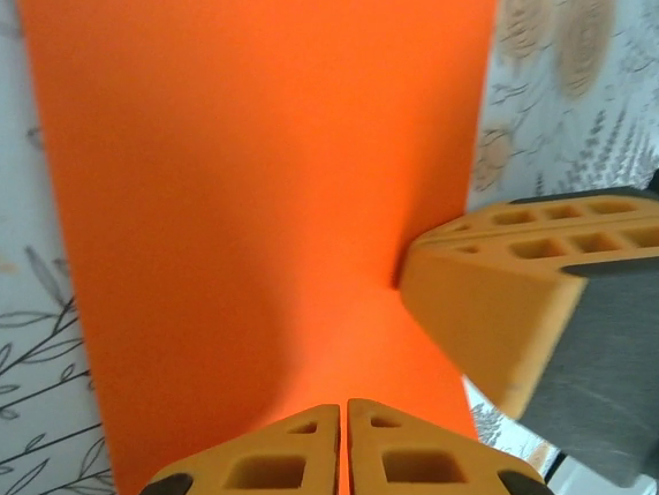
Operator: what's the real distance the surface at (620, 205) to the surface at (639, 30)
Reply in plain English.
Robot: The vector from the surface at (620, 205) to the surface at (639, 30) has a length of 0.096m.
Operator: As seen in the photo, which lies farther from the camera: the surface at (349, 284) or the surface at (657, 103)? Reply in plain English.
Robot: Of the surface at (349, 284) and the surface at (657, 103), the more remote from the camera is the surface at (657, 103).
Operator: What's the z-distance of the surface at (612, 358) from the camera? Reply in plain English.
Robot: The surface at (612, 358) is at a depth of 0.088m.
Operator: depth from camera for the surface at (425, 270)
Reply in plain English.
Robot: Measured from the camera, the surface at (425, 270) is 0.106m away.
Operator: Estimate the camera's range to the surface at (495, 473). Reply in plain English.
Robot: The surface at (495, 473) appears at a camera distance of 0.062m.
